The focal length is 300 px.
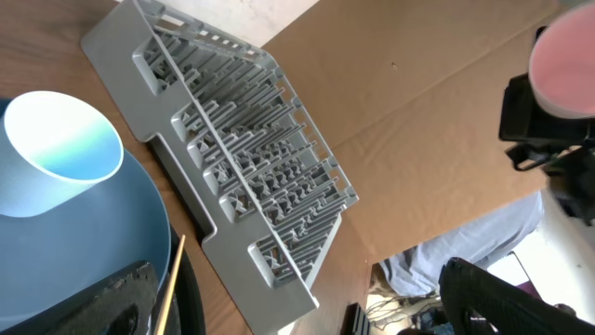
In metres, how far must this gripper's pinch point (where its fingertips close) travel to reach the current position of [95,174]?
0.22

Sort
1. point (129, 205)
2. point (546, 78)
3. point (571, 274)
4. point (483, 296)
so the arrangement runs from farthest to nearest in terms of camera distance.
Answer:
point (571, 274) > point (129, 205) > point (546, 78) > point (483, 296)

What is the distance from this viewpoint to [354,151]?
0.97m

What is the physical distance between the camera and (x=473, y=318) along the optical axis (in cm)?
8.3

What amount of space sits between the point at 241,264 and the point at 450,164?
0.75m

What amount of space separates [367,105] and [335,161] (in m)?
0.23

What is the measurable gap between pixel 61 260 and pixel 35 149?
96mm

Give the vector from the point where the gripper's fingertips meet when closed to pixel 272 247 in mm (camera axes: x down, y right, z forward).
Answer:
(68, -33, 291)

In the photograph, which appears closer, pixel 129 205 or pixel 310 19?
pixel 129 205

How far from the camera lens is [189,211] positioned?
1.352ft

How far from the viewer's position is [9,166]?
194 millimetres

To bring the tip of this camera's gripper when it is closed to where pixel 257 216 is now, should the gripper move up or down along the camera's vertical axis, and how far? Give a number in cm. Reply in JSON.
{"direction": "down", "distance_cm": 2.6}

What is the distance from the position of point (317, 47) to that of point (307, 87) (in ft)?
0.40

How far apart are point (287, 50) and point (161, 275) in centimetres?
83.4

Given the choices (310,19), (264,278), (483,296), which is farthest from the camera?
(310,19)

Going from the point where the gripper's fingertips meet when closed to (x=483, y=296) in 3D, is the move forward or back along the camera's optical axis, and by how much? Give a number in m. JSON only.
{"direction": "back", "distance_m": 0.021}

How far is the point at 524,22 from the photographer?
0.78 metres

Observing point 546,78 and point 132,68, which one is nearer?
point 546,78

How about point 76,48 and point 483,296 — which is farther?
point 76,48

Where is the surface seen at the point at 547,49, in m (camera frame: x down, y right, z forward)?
(-0.083, 0.175, 0.212)

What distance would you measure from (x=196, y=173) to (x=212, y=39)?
32.5 cm

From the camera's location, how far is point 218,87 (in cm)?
51.8

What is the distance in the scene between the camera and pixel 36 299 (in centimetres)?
22.5

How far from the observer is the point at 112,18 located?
378 mm

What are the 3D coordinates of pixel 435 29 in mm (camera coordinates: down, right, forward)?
(-386, 379, 838)

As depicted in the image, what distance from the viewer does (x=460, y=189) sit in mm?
907

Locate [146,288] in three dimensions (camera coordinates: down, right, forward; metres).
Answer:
(0.036, -0.045, 0.089)
